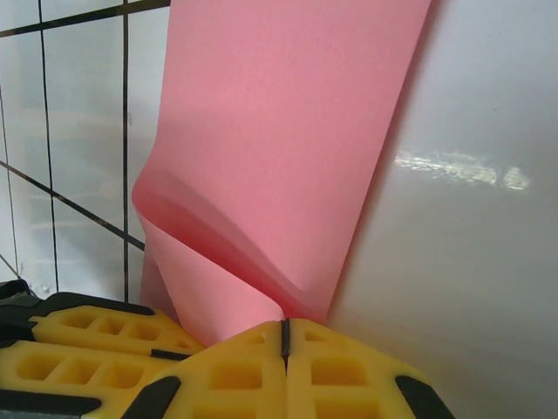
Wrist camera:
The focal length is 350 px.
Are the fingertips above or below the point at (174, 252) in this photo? below
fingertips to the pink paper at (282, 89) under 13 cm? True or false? true
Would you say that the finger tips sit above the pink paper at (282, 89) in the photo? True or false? false
